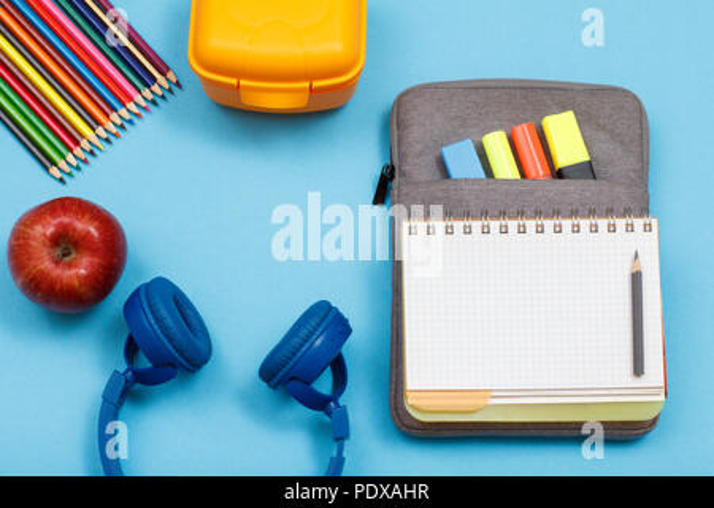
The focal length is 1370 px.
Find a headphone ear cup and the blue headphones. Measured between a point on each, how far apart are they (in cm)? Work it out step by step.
Headphone ear cup: at (168, 326), depth: about 85.7 cm
Blue headphones: at (191, 351), depth: about 86.7 cm
Difference in the image plane: about 2.1 cm
Depth difference = 86.7 - 85.7 = 1.0 cm
Distance = sqrt(difference in the image plane^2 + depth difference^2) = sqrt(2.1^2 + 1.0^2) = 2.3 cm
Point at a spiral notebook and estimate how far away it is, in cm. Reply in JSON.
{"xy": [529, 313], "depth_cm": 88.0}
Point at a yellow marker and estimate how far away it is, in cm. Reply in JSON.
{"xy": [568, 146], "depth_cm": 90.3}
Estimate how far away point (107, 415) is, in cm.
87.6
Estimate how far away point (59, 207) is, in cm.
87.3
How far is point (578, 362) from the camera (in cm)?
87.7
